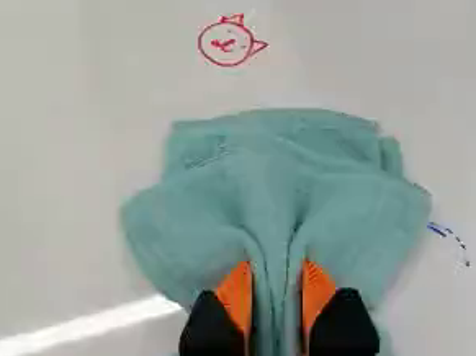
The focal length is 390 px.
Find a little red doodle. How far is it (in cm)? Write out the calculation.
Position in the image: (229, 41)
Edge pixels: (205, 58), (248, 28)
Apparent span = √((248 - 205)² + (58 - 28)²) = 52 px
True span ≈ 4.0 cm
Distance = focal length · true span / apparent span = 390 · 4.0 / 52 = 30.0 cm
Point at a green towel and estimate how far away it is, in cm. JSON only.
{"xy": [277, 188], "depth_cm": 20.9}
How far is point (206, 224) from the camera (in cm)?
20.8
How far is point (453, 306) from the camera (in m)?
0.21
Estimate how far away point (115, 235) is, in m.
0.23
